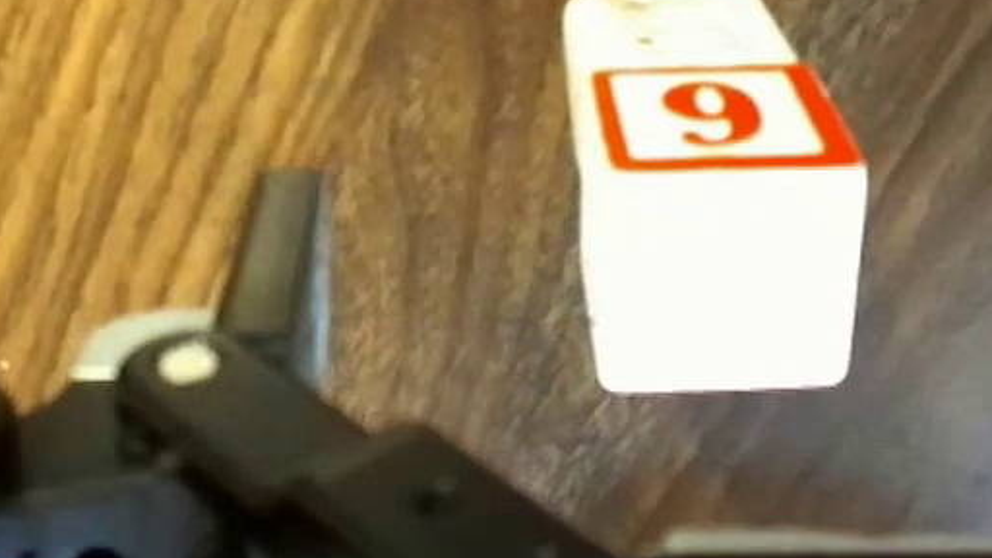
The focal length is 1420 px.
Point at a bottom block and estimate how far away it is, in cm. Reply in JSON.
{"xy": [671, 24], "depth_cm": 20.1}
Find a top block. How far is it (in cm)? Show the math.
Position in the image: (721, 278)
Opposite edges: (578, 197), (866, 179)
Size in pixels = √((866 − 578)² + (197 − 179)²) = 289 px
True size ≈ 3.3 cm
Depth = focal length × true size / size in pixels = 1420 × 3.3 / 289 = 16.2 cm
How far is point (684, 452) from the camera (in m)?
0.254
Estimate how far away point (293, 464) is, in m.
0.097
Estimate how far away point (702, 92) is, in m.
0.182
